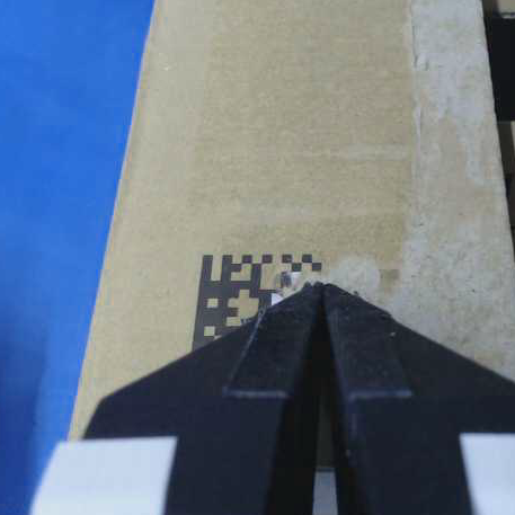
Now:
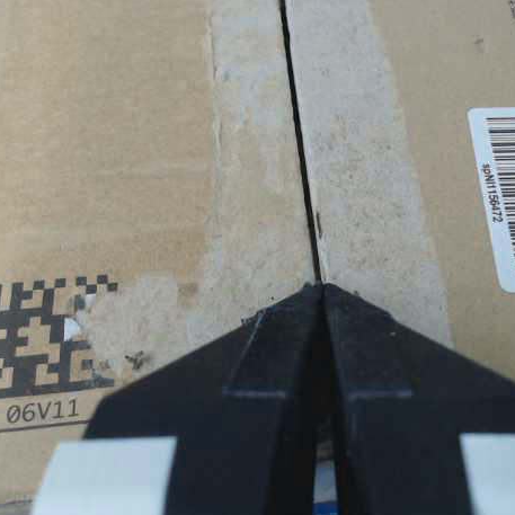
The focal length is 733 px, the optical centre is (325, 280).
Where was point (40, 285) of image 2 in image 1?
[248, 259]
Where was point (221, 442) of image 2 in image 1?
on the gripper
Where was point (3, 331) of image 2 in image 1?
[215, 301]
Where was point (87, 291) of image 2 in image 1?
[292, 269]
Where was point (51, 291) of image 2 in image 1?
[258, 266]
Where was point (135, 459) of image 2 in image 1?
on the gripper
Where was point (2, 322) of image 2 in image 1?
[214, 292]
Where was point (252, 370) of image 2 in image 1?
on the gripper
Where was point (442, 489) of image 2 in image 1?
on the gripper
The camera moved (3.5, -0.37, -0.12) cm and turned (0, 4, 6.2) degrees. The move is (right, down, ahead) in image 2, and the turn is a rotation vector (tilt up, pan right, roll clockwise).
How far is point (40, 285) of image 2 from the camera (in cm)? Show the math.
Match in image 1: (248, 259)
Lens distortion: small
Corrected for the turn = (248, 259) rotated by (0, -4, -6.2) degrees = (194, 270)
Shift in x = 194 - 40 = 154 px
Pixels from centre = 194 - 325 = -131 px
Depth = (focal length * move right - pixels from centre * move ahead) / shift = (733 * 3.5 - (-131) * (-0.12)) / 154 = (2565.5 - 15.72) / 154 = 2549.78 / 154 = 16.6 cm
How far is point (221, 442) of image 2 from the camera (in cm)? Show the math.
Match in image 1: it moves with the camera, so can't triangulate
Estimated depth: about 8.6 cm
